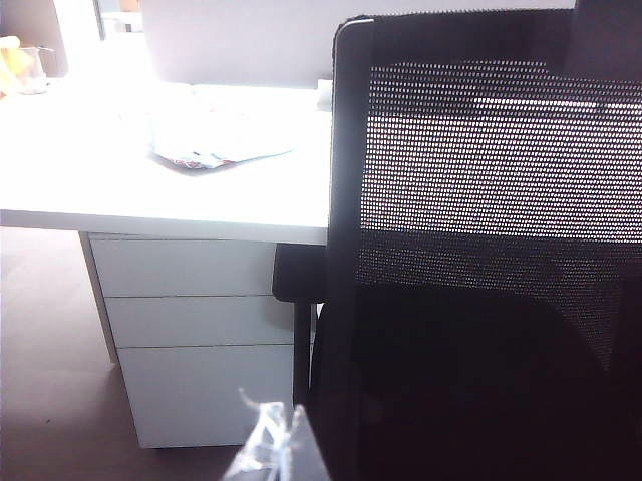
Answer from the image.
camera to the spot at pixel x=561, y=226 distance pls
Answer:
Approximately 45.0 cm
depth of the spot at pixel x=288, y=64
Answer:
Approximately 112.7 cm
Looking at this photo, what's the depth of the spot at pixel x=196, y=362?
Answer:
Approximately 96.2 cm
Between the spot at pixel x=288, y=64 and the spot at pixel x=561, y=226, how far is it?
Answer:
Approximately 86.4 cm
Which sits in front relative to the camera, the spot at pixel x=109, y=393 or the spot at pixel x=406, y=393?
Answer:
The spot at pixel x=406, y=393
